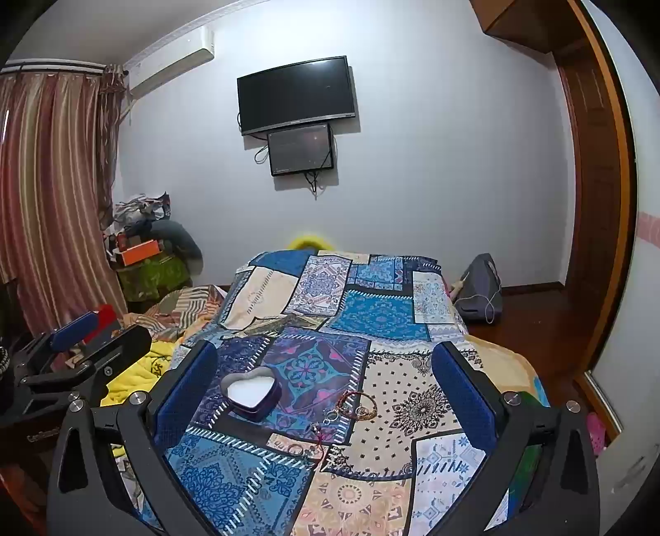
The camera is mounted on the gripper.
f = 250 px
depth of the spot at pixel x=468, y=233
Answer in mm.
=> ~1484 mm
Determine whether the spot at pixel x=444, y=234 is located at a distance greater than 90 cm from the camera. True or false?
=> true
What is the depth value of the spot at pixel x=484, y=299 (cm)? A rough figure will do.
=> ~128 cm
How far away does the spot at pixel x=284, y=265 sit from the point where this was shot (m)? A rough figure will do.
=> ~0.94 m
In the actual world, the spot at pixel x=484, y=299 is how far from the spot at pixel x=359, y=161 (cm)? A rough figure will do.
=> ~113 cm
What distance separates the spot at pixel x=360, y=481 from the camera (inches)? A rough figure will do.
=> ~9 in
